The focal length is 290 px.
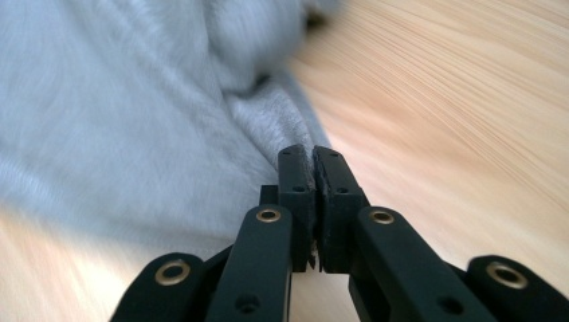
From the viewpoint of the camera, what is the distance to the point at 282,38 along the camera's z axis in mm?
158

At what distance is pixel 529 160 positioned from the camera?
0.15m

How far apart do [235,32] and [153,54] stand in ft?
0.17

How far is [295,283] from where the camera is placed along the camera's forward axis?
0.11 metres

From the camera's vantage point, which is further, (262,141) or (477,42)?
(477,42)

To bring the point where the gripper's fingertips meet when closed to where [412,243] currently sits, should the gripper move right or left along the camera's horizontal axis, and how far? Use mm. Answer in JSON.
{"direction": "right", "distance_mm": 18}

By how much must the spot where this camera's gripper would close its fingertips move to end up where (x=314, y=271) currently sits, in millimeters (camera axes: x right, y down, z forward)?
(3, 38, 4)

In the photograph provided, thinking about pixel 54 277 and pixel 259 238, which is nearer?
pixel 259 238

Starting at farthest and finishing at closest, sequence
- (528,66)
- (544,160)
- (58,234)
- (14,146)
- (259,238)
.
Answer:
(528,66)
(544,160)
(14,146)
(58,234)
(259,238)

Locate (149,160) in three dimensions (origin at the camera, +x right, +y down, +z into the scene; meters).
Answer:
(-0.054, 0.000, 0.116)

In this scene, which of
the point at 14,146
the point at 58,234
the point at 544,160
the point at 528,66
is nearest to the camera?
the point at 58,234

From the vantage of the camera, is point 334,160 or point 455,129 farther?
point 455,129

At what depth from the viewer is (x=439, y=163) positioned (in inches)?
5.76

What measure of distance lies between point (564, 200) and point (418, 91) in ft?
0.29

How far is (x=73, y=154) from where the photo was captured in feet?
0.38

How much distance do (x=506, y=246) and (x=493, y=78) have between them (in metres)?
0.11

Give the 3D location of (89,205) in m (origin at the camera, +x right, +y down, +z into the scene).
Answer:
(-0.065, 0.015, 0.097)

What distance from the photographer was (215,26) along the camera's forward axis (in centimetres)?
15.6

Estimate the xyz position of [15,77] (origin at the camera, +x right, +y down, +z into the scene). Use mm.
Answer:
(-141, -44, 152)

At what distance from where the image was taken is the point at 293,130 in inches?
4.95

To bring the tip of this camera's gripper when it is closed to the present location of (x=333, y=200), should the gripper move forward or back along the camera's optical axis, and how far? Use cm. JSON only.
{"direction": "back", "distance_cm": 3.4}

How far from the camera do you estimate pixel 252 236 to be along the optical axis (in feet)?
0.21

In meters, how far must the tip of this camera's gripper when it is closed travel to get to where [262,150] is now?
0.03

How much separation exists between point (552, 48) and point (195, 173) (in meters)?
0.24

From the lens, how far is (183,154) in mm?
119

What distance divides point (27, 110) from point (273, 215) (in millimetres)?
139
